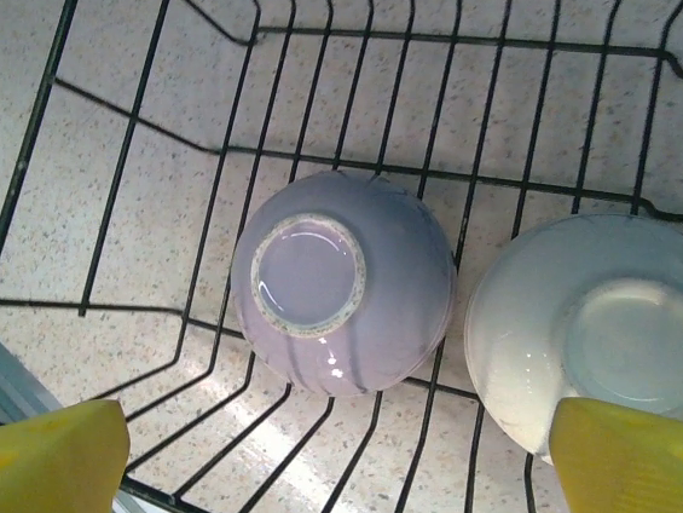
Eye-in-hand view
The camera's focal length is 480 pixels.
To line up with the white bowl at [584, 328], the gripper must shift right.
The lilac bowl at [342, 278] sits 4.0 in from the gripper's fingertips.
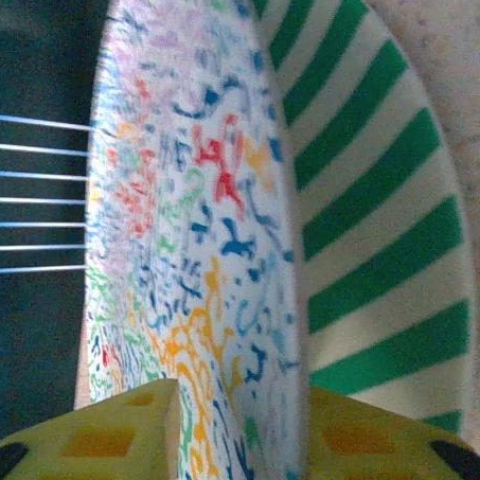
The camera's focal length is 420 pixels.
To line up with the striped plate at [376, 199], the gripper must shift right.
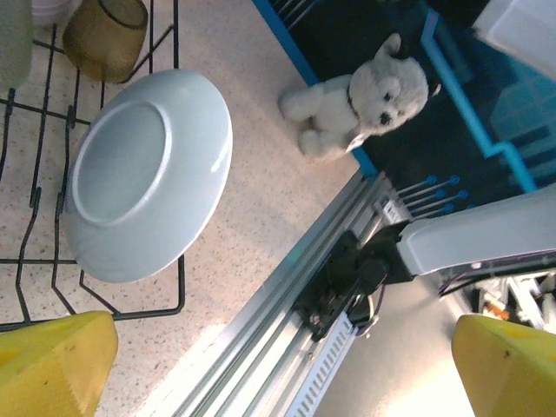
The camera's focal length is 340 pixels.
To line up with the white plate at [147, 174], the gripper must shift left.
